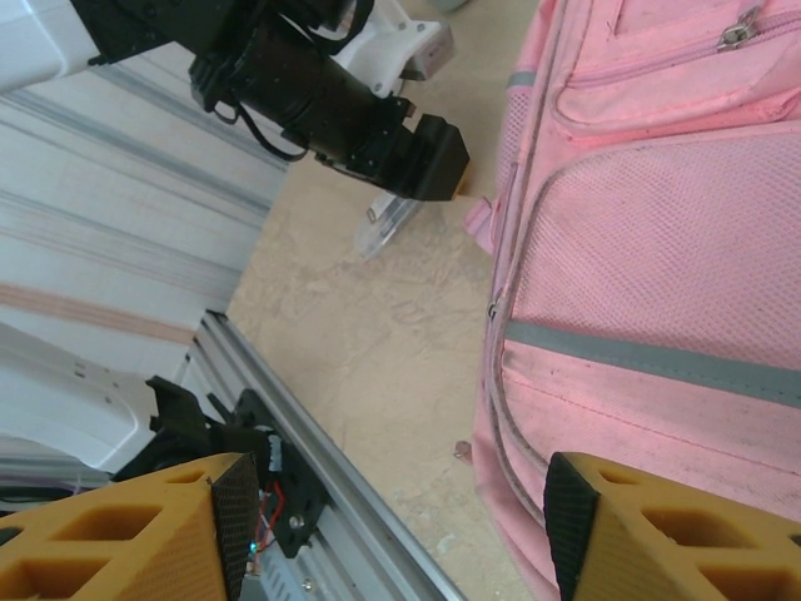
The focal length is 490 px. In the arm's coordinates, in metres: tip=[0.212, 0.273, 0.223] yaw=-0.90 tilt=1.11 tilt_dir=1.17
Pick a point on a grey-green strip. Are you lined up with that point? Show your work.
Grey-green strip: at (777, 385)
Where the gripper would land if it went straight down: (634, 498)
Error right in the image ≈ 0.049 m
Error up in the image ≈ 0.029 m
Image right, in the arm's axes = (cos(yaw), sin(yaw)) = (cos(-0.90), sin(-0.90)) = (0.622, -0.783)
Image up, in the arm's axes = (-sin(yaw), cos(yaw)) = (0.783, 0.622)
Move = error right × image right + error up × image up = 0.049 × (0.622, -0.783) + 0.029 × (0.783, 0.622) = (0.053, -0.020) m
Goal = tip + move = (0.212, 0.273) + (0.053, -0.020) = (0.265, 0.253) m
Length of the move = √(0.053² + (-0.020)²) = 0.057 m
Lined up (within 0.02 m)? 0.057 ≥ 0.02, so no
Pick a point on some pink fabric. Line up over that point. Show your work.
Pink fabric: at (646, 212)
Where the gripper would land if it went straight down: (634, 498)
Error right in the image ≈ 0.025 m
Error up in the image ≈ 0.103 m
Image right, in the arm's axes = (cos(yaw), sin(yaw)) = (cos(-0.90), sin(-0.90)) = (0.622, -0.783)
Image up, in the arm's axes = (-sin(yaw), cos(yaw)) = (0.783, 0.622)
Move = error right × image right + error up × image up = 0.025 × (0.622, -0.783) + 0.103 × (0.783, 0.622) = (0.096, 0.044) m
Goal = tip + move = (0.212, 0.273) + (0.096, 0.044) = (0.308, 0.317) m
Length of the move = √(0.096² + 0.044²) = 0.106 m
Lined up to begin with (within 0.02 m)? 0.106 ≥ 0.02, so no
